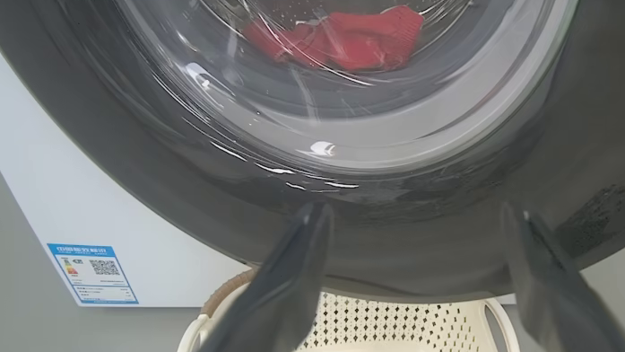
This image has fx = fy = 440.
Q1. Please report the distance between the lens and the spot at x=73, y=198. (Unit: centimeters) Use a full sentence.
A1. The camera sees the spot at x=73, y=198 at a depth of 50 cm.

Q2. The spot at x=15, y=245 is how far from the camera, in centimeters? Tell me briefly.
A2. The depth of the spot at x=15, y=245 is 75 cm.

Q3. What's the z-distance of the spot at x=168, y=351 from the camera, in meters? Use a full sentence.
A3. Along the camera's viewing axis, the spot at x=168, y=351 is 0.61 m out.

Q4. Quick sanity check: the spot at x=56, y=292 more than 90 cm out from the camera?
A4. No

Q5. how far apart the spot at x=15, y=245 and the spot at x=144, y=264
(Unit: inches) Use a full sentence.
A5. A straight line from the spot at x=15, y=245 to the spot at x=144, y=264 would be 12 in long.

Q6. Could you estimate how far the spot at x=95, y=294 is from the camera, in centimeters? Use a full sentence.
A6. The z-distance from the camera to the spot at x=95, y=294 is 61 cm.

